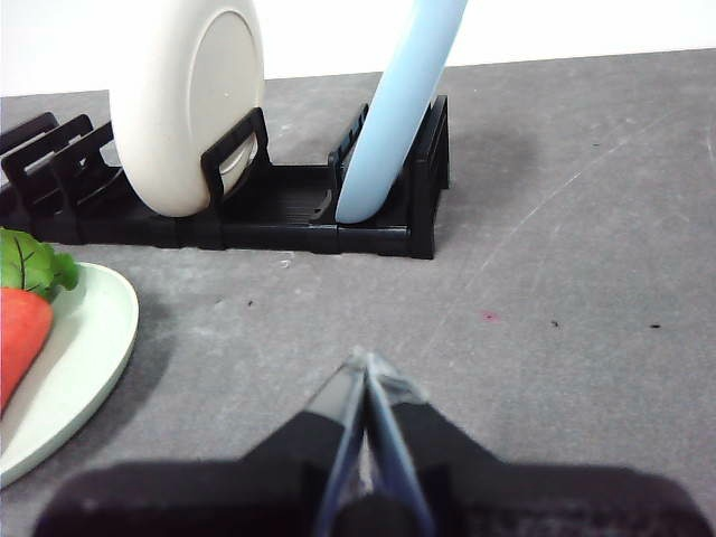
**Question:** Tell me which of the surface at <213, 169> and the surface at <69, 356> sits nearer to the lens. Tell me briefly.
**Answer:** The surface at <69, 356> is nearer.

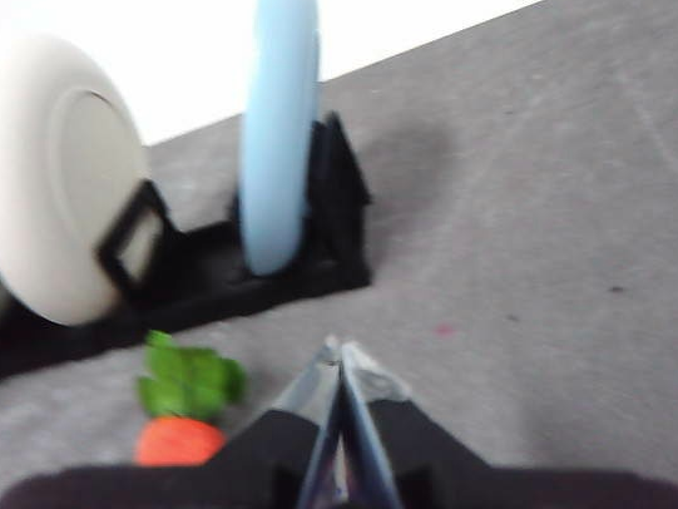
**Question:** Tell me which of the carrot at <177, 436> and the surface at <130, 235> sits nearer to the lens. Tell me briefly.
**Answer:** The carrot at <177, 436> is nearer.

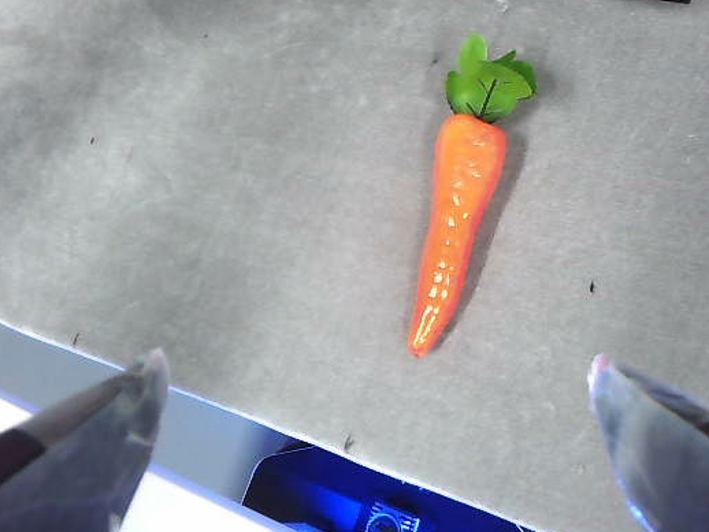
**Question:** Tell me which of the surface at <338, 260> and the surface at <25, 423> sits nearer to the lens. Tell me briefly.
**Answer:** The surface at <25, 423> is nearer.

